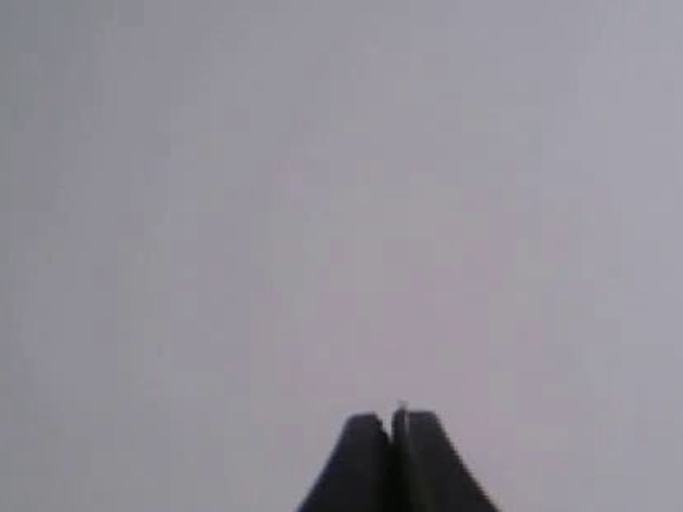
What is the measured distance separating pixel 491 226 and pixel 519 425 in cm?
15.8

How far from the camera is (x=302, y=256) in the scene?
61.4cm

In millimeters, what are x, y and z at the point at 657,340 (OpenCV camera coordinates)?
(237, 63, 604)

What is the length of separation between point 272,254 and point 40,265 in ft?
0.580

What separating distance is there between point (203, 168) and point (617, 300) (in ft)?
1.059

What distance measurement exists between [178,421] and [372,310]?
17.8 centimetres

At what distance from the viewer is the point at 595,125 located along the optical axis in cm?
57.6

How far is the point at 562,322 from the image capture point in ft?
1.991

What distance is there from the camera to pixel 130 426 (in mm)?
654

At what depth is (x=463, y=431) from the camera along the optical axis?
24.85 inches

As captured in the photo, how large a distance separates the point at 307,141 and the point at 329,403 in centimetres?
20.3

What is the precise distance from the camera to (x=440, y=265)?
606 millimetres

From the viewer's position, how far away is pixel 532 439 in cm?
62.8

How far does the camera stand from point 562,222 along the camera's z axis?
592 mm

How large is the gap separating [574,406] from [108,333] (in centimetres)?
36.2

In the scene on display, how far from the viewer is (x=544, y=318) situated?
608mm

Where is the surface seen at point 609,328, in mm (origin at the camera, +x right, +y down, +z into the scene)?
(201, 55, 605)

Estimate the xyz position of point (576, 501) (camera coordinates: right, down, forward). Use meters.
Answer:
(0.184, 0.192, 0.635)
